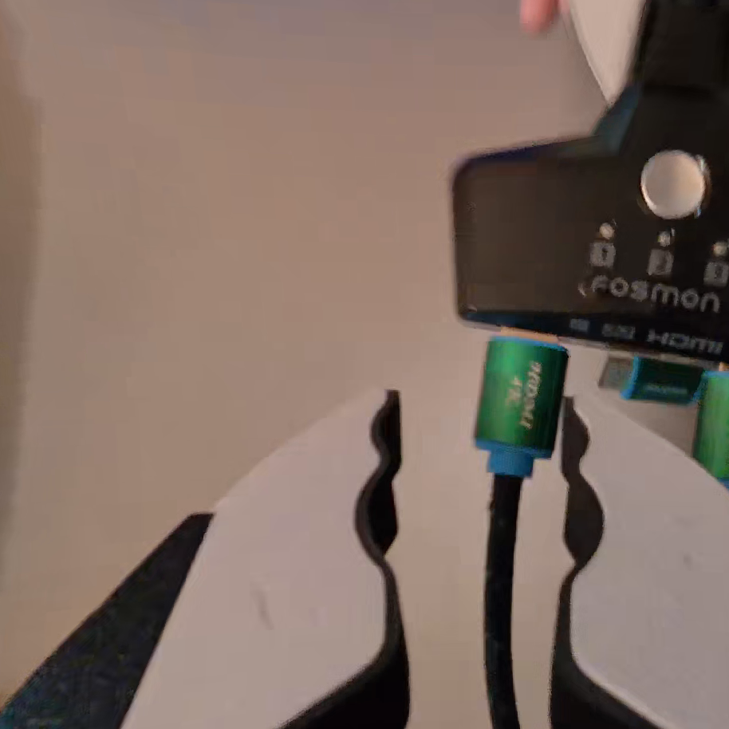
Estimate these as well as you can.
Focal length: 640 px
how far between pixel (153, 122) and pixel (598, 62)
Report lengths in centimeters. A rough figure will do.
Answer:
roughly 29 cm
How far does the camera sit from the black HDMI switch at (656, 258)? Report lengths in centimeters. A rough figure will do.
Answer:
That's 14 cm.
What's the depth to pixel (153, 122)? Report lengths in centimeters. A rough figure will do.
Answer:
Roughly 39 cm from the viewpoint.
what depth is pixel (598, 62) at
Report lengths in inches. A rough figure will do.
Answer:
Maybe 6 in.
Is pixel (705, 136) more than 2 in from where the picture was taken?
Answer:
yes
